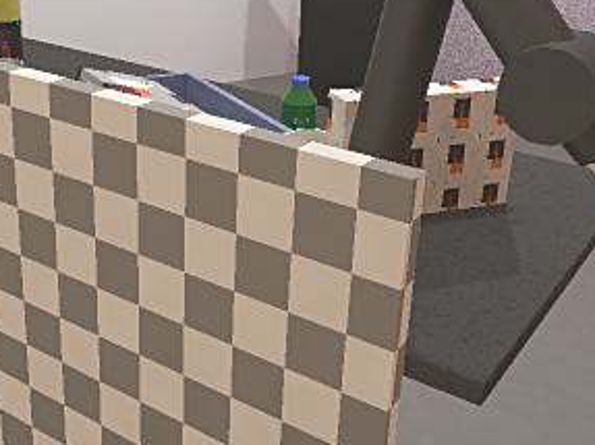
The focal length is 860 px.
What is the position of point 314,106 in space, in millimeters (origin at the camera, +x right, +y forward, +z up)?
(29, 1451, 199)

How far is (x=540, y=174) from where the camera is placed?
1464mm

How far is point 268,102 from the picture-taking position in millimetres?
1754

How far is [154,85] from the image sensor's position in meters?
1.520

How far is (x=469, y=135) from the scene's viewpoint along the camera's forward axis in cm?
126.3

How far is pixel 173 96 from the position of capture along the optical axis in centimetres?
148.9

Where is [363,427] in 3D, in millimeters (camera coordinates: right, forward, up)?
(49, 650, -150)

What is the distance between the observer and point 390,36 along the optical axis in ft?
2.887

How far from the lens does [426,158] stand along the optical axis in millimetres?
1249

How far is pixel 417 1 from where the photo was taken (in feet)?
2.794

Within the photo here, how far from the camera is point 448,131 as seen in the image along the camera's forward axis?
1.245 m
